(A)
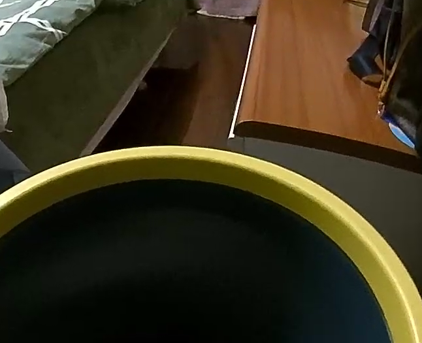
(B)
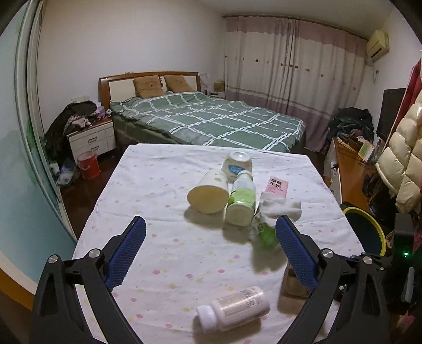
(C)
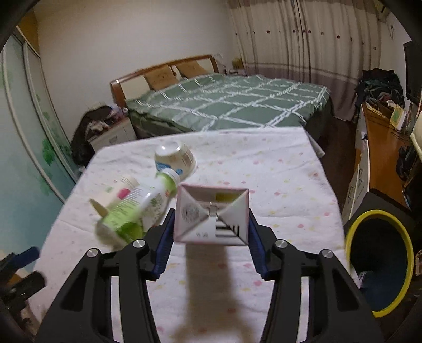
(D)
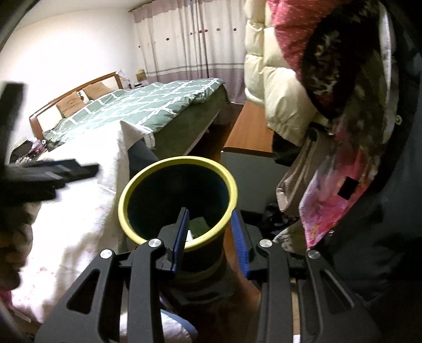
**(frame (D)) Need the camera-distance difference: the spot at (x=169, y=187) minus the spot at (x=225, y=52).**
Approximately -1849 mm

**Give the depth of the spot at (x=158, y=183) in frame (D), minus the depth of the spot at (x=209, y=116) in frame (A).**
-1348 mm

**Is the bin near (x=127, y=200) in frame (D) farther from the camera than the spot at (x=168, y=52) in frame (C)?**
No

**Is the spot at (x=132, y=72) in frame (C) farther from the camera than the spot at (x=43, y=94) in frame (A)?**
Yes

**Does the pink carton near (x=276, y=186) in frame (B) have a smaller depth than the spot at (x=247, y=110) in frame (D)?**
Yes

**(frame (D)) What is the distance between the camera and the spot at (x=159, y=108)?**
Approximately 1073 mm

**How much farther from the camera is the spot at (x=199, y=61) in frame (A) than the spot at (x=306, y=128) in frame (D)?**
1964 mm

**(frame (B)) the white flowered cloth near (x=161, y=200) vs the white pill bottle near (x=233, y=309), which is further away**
The white flowered cloth

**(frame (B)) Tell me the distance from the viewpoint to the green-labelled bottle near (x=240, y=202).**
Approximately 286 mm

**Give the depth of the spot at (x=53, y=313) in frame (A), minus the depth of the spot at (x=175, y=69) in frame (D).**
-2485 mm

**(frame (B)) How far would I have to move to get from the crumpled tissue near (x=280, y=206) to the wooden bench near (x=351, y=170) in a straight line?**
Approximately 1240 mm

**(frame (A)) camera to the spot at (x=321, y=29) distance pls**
Approximately 862 mm

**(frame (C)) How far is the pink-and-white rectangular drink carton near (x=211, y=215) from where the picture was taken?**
Approximately 101 mm

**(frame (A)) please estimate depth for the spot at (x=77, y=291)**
Approximately 230 mm

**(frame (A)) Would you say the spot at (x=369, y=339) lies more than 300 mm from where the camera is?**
No

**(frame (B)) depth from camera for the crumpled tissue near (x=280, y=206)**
Approximately 273 mm

